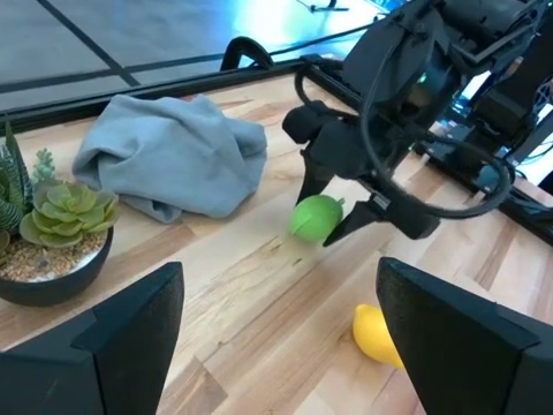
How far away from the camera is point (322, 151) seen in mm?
361

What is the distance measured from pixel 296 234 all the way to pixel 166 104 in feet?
0.70

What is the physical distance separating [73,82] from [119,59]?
0.41 meters

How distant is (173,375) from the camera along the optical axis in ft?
0.93

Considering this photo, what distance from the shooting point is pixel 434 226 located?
352 mm

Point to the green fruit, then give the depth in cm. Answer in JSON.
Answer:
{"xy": [316, 217], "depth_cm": 40.0}

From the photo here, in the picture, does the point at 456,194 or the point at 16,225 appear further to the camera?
the point at 456,194

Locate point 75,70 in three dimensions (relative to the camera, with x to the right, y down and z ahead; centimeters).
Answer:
(-113.1, -76.8, 200.3)

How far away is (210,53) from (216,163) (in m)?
2.60

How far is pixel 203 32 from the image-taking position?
9.628 ft

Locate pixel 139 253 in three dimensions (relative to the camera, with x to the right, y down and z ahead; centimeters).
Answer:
(-13.1, 4.4, 34.6)

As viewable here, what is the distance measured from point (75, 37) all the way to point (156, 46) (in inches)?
20.20

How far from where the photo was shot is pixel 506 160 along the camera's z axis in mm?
629

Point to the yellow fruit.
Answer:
(379, 336)

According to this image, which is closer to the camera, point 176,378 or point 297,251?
point 176,378

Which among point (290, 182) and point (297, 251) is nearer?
point (297, 251)

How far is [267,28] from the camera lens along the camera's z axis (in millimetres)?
3509

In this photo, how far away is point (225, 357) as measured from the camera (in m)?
0.31

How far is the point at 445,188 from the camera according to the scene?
650mm
